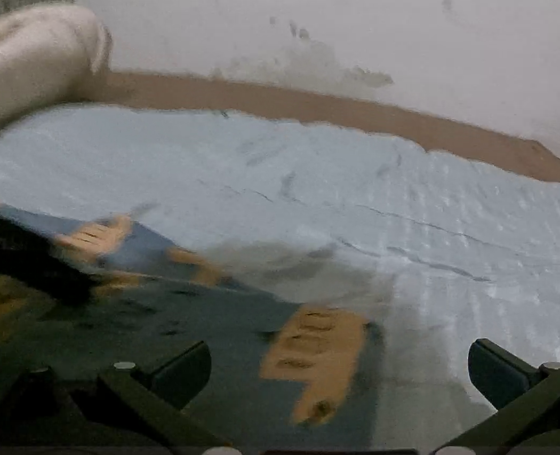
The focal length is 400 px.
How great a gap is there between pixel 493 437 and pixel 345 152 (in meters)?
0.48

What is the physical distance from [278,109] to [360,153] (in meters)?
0.57

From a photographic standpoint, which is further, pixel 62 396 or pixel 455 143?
pixel 455 143

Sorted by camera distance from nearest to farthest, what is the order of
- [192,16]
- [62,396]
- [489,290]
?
[62,396]
[489,290]
[192,16]

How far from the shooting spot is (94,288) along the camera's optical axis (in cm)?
20.5

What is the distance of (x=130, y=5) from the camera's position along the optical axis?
146.3cm

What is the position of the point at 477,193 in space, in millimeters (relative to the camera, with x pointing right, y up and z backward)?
(234, 43, -434)

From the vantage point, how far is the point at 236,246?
29.8cm

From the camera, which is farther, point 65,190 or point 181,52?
point 181,52

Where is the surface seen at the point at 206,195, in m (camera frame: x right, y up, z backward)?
(-0.071, 0.031, -0.383)

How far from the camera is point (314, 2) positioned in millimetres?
1257

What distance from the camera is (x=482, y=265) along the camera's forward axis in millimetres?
300

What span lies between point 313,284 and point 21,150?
1.617ft

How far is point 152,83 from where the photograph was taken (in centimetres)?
128.9

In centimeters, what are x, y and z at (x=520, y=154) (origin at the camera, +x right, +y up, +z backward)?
(65.1, 21.1, -94.2)

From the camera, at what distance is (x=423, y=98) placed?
1282mm

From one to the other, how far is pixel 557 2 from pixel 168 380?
5.000 ft

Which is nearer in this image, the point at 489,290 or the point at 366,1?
the point at 489,290

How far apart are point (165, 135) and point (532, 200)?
51.4 cm

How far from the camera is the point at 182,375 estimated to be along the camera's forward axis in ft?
0.36

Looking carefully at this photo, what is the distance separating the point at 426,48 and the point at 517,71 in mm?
327

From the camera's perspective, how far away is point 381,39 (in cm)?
124.4

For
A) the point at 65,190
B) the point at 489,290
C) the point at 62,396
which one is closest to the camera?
the point at 62,396
